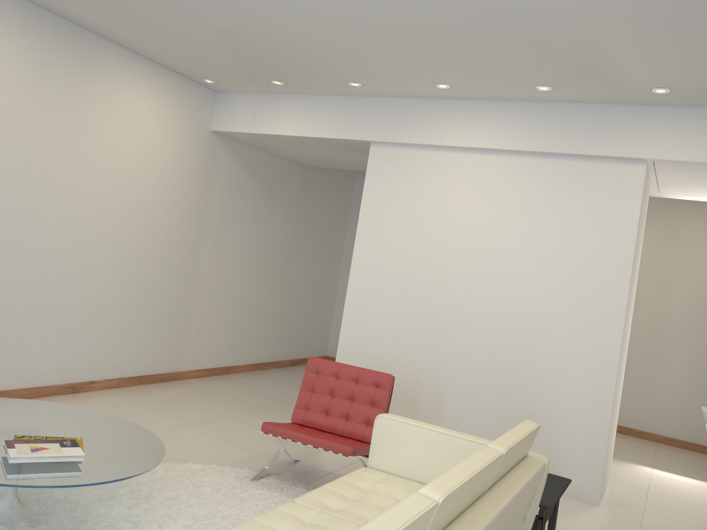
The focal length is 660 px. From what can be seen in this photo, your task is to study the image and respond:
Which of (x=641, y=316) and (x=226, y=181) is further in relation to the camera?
(x=641, y=316)

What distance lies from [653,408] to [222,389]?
5.25m

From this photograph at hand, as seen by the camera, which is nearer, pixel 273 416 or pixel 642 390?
pixel 273 416

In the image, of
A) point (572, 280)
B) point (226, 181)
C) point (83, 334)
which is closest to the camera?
point (572, 280)

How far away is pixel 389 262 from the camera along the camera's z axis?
20.2 feet

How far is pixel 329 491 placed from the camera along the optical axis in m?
3.30

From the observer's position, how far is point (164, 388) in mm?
6822

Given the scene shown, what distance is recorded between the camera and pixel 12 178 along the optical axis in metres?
5.18

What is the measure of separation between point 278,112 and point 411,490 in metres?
4.37

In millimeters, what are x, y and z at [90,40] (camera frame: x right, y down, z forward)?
(-2275, -1944, 5606)

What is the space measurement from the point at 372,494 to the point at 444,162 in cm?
345

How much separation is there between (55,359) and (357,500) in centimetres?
371

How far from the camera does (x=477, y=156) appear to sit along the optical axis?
5.85 meters

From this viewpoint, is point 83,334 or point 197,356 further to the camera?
point 197,356

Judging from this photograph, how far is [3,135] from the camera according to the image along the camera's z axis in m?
5.06

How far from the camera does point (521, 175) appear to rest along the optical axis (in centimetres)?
566

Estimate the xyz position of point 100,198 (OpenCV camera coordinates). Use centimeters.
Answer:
(-231, -61, 597)

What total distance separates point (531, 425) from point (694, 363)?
5.78m

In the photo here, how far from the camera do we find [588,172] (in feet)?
17.8

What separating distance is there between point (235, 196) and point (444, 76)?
330cm

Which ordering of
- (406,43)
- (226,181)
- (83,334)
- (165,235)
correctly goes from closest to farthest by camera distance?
(406,43), (83,334), (165,235), (226,181)

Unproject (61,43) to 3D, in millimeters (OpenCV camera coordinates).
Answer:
(-2415, -1835, 5366)

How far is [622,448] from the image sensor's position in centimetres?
748
